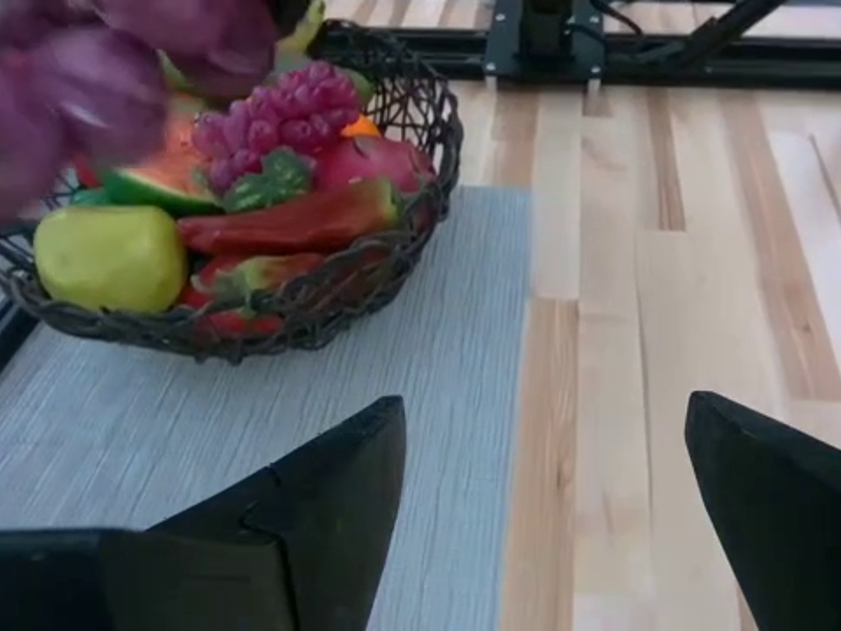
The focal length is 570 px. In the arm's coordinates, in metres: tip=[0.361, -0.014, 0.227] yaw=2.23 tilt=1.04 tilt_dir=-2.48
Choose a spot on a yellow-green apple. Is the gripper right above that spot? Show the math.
Yellow-green apple: pixel (109, 258)
Spot straight below the gripper: below the picture
Error right in the picture ≈ -0.219 m
Error up in the picture ≈ 0.167 m
Picture right, in the arm's axes = (cos(yaw), sin(yaw)) = (cos(2.23), sin(2.23)) = (-0.612, 0.790)
Picture up, in the arm's axes = (-sin(yaw), cos(yaw)) = (-0.790, -0.612)
Move = error right * picture right + error up * picture up = -0.219 * (-0.612, 0.790) + 0.167 * (-0.790, -0.612) = (0.002, -0.275) m
New position = tip + move = (0.361, -0.014) + (0.002, -0.275) = (0.363, -0.289) m
Length of the move = sqrt(0.002^2 + (-0.275)^2) = 0.275 m
Lined up (within 0.02 m)? 0.275 >= 0.02, so no
